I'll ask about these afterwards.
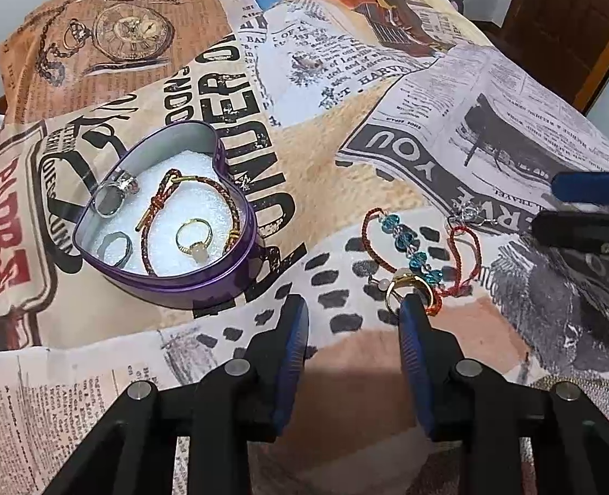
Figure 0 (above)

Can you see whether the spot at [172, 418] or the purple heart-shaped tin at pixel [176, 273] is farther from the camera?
The purple heart-shaped tin at pixel [176, 273].

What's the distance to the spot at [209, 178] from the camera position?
About 6.7 in.

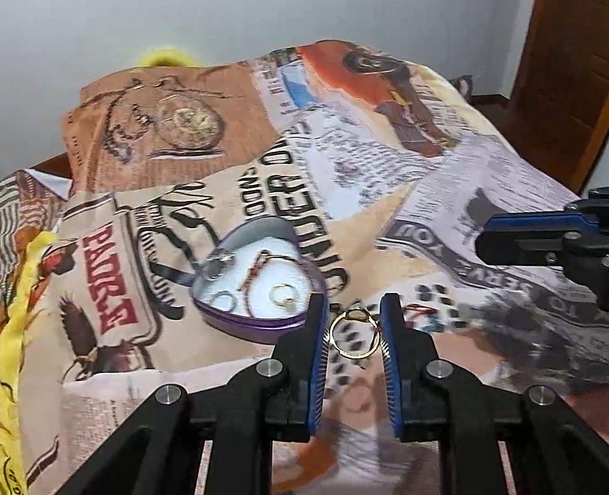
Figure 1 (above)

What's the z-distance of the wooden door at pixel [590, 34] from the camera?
About 39.4 in.

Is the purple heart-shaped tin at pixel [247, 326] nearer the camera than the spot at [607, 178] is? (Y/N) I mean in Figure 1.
Y.

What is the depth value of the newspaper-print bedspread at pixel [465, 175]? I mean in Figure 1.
About 13.2 in.

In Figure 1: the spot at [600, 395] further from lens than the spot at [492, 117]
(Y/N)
N.

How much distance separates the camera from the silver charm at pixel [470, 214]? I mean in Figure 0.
About 6.0 in.

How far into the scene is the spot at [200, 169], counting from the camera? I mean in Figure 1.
About 19.2 in.

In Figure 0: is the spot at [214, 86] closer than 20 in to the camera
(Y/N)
Y.

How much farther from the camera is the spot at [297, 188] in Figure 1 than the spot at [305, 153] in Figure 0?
5.6 in.

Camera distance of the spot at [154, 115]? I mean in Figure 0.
About 8.6 in.

